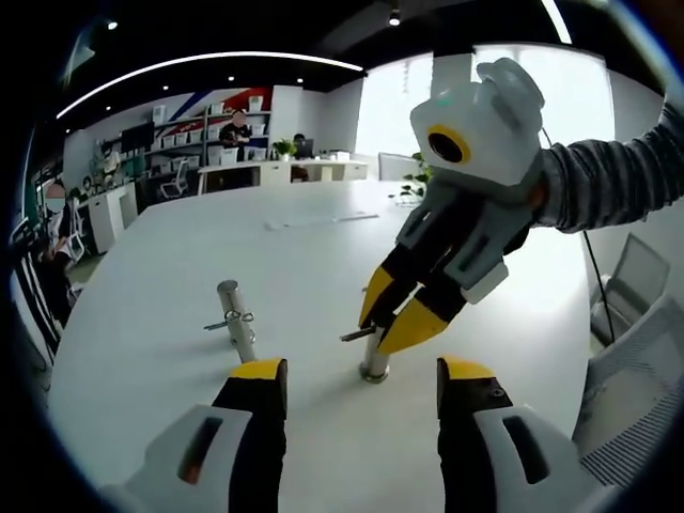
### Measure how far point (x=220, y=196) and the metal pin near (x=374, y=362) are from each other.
88.0cm

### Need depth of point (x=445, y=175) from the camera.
14.7cm

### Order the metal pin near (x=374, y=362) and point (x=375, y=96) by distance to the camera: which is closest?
The metal pin near (x=374, y=362)

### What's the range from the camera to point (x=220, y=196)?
75.7cm

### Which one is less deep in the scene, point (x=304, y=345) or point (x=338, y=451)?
Point (x=338, y=451)

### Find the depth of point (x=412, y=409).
14.7cm

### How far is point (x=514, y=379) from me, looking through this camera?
16.4cm

